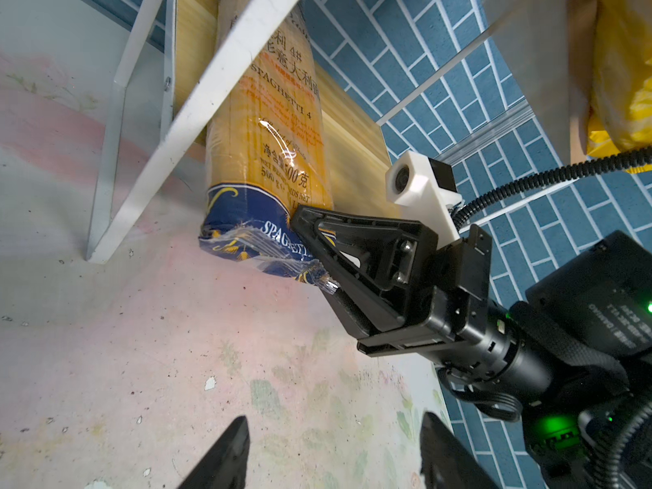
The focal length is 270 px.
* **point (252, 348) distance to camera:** 31.2 centimetres.
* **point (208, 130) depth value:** 15.5 centimetres.
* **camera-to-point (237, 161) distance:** 14.0 centimetres.
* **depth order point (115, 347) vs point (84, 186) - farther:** Point (84, 186).
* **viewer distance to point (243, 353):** 30.2 centimetres.
